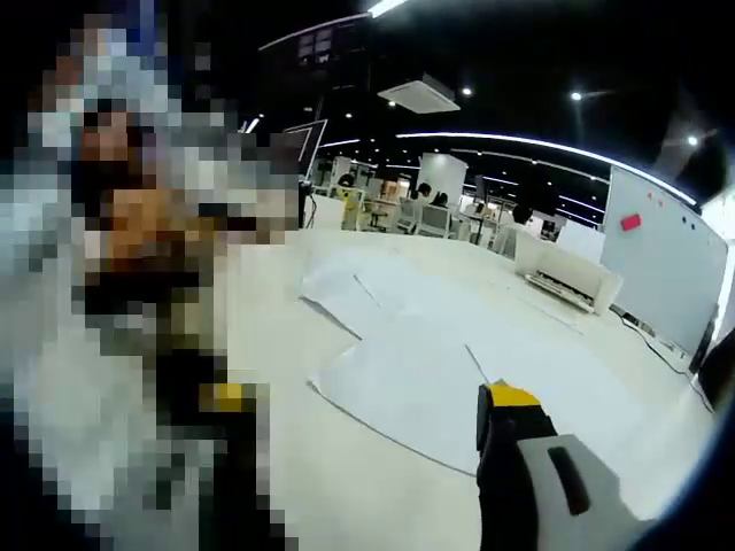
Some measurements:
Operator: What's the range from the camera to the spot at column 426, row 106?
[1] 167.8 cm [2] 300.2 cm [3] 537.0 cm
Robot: [2] 300.2 cm
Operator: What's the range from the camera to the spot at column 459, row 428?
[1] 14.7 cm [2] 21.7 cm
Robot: [1] 14.7 cm
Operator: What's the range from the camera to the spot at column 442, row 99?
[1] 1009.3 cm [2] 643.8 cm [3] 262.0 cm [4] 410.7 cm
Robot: [3] 262.0 cm
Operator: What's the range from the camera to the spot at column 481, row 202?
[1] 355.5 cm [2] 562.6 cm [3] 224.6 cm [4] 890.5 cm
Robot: [1] 355.5 cm
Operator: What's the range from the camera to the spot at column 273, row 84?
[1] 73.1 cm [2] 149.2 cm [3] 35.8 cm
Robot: [1] 73.1 cm
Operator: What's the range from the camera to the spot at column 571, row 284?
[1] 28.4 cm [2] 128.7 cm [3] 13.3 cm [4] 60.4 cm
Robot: [4] 60.4 cm
